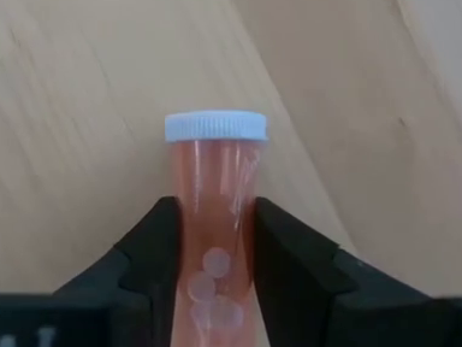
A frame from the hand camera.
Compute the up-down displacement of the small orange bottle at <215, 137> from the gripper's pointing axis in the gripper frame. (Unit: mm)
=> 28 mm up
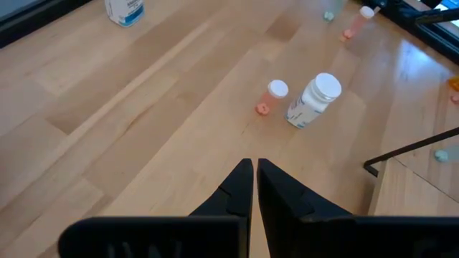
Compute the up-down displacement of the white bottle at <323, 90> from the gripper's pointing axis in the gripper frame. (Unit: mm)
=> 3 mm up
